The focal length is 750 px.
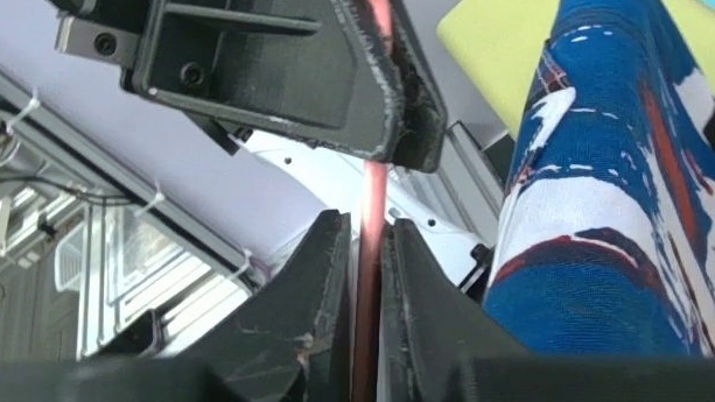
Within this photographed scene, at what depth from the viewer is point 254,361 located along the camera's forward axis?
0.265ft

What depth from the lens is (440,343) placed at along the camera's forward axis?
86 millimetres

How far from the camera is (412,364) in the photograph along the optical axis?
0.079 m

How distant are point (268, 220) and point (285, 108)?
2.301 ft

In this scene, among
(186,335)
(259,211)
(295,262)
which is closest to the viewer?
(295,262)

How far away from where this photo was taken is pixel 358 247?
0.135 m

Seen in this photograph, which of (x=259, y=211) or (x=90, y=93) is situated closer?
(x=90, y=93)

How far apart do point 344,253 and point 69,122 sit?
64.7cm

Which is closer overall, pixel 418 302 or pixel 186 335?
pixel 418 302

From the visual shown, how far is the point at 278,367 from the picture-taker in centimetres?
7.9

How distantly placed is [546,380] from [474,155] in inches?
30.74

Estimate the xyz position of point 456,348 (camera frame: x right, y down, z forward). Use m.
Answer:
(0.011, 0.016, 0.085)

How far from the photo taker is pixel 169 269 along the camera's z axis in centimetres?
101.2

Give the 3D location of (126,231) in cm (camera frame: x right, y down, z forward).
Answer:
(-34.4, 4.4, 113.5)

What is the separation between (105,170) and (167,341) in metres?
0.278

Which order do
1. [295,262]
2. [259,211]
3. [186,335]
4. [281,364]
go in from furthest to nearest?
1. [186,335]
2. [259,211]
3. [295,262]
4. [281,364]

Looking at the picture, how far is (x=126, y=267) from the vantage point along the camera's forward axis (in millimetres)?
1076

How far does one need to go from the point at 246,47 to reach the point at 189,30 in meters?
0.017

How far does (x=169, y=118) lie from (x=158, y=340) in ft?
1.061

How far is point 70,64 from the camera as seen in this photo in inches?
26.64

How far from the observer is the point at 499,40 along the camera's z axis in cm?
58.5

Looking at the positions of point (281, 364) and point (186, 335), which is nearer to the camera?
point (281, 364)

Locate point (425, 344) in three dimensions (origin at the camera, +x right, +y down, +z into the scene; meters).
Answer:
(0.008, 0.016, 0.085)
